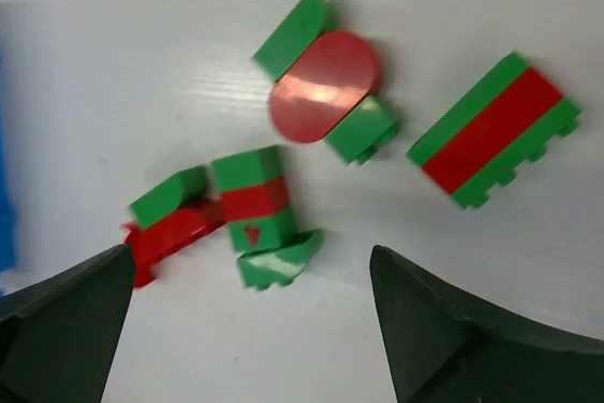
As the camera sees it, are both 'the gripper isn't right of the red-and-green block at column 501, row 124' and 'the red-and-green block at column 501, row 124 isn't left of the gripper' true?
yes
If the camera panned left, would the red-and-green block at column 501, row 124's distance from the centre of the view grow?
yes
